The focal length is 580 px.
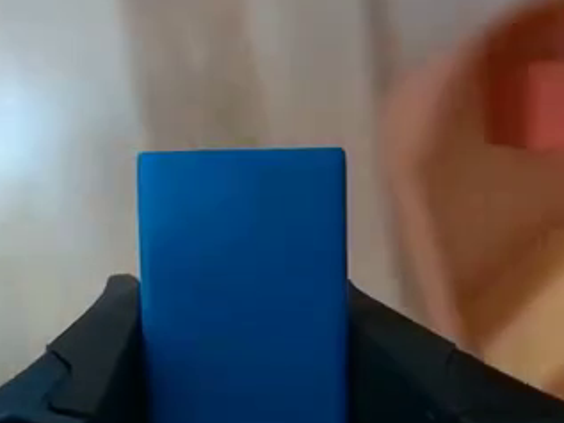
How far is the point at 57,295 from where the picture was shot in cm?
22.2

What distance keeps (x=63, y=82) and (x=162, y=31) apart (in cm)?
4.2

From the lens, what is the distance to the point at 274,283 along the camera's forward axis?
8.3cm

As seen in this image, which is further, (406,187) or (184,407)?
(406,187)

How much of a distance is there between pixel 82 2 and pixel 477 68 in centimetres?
15.3

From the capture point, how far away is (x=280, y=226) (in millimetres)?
82

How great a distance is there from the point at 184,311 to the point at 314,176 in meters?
0.027

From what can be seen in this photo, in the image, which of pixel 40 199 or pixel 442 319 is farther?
pixel 442 319

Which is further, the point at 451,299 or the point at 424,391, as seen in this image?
the point at 451,299

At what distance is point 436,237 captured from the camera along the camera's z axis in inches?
9.77

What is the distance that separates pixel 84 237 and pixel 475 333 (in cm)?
15.5

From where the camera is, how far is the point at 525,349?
23.0 cm

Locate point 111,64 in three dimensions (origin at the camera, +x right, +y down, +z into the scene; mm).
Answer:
(-64, -55, 209)

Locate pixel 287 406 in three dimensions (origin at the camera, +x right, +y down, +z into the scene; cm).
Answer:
(0.0, 2.8, 8.4)

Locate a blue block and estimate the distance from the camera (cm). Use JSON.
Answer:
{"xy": [244, 308], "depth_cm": 8.2}

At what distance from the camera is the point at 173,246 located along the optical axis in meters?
0.080

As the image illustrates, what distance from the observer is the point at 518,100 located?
219 millimetres

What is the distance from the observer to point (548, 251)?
25.1 centimetres
